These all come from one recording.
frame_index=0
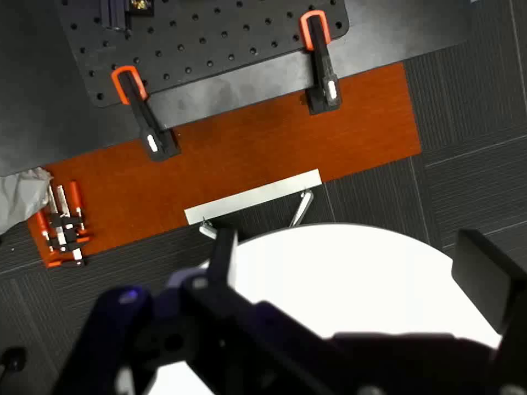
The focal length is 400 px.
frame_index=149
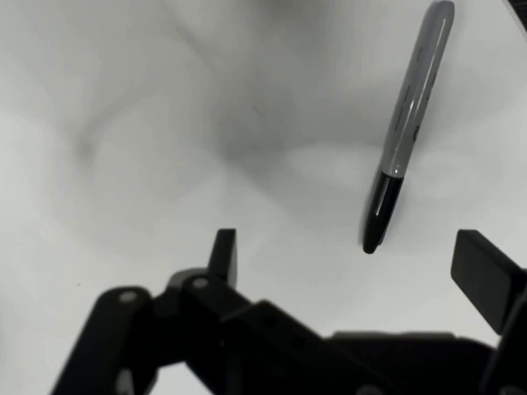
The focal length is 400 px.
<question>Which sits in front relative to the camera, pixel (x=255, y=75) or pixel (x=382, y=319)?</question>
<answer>pixel (x=255, y=75)</answer>
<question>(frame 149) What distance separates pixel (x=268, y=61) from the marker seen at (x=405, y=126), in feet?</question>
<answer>0.3</answer>
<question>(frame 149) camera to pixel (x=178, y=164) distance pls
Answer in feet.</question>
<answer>0.8</answer>
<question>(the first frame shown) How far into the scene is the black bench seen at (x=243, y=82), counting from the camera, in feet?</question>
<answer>1.5</answer>
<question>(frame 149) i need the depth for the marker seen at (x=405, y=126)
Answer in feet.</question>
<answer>0.7</answer>
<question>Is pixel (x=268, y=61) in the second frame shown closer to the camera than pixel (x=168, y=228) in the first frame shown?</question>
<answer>yes</answer>
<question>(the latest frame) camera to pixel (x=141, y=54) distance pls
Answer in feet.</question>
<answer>0.7</answer>
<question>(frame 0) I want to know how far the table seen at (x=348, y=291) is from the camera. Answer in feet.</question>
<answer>1.8</answer>
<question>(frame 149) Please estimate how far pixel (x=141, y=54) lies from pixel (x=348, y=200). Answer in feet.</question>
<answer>0.5</answer>
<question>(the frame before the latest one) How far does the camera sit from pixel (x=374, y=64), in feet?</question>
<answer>1.6</answer>
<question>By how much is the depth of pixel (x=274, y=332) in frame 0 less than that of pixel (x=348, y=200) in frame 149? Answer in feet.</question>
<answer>0.5</answer>
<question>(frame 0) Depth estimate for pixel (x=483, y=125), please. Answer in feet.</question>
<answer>4.2</answer>
